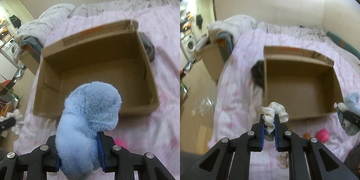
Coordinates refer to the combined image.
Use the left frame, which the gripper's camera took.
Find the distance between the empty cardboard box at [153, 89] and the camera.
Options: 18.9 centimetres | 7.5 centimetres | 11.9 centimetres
18.9 centimetres
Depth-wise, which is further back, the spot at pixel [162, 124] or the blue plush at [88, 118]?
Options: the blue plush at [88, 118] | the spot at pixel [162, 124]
the spot at pixel [162, 124]
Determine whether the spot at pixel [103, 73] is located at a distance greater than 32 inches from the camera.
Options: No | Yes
No
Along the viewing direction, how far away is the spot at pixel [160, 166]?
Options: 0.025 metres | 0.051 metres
0.051 metres
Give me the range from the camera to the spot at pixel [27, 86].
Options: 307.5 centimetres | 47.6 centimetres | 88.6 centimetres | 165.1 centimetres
165.1 centimetres
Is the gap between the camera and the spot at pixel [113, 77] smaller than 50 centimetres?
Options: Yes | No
Yes
